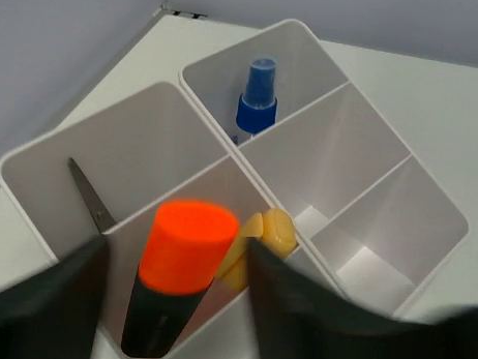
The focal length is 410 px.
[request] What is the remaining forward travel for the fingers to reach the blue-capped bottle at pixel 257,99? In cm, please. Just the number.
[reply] 10.0
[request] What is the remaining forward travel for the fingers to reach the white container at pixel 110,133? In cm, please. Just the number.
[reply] 6.9
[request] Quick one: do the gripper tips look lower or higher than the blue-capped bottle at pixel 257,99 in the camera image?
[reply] lower
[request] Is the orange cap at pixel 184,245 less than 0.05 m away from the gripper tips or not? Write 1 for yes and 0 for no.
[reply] 1
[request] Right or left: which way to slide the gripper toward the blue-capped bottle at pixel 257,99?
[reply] right
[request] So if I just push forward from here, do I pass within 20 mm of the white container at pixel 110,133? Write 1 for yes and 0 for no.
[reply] 0
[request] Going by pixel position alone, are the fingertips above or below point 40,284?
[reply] above
